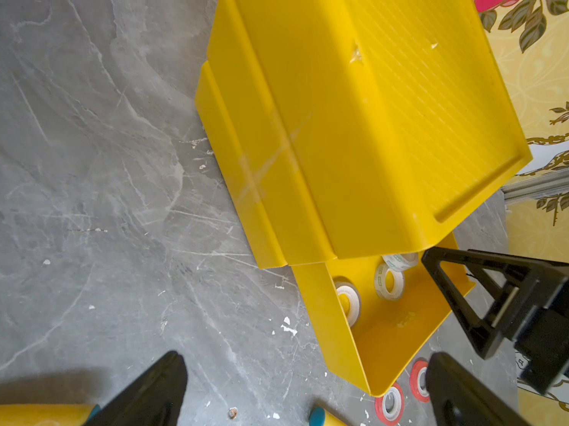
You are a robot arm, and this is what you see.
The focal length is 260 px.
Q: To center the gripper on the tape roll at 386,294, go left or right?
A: Right.
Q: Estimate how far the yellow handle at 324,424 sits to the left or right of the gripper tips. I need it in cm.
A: Around 2.5 cm to the right.
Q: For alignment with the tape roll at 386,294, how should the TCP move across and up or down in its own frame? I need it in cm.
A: Move the gripper 9.8 cm to the right and 11.8 cm down.
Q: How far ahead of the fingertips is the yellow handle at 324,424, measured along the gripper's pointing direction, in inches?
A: About 4.0 in, forward only.
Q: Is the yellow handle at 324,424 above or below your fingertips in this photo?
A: In the photo, the yellow handle at 324,424 is below the fingertips.
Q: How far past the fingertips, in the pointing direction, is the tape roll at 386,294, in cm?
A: About 17.0 cm, forward only.
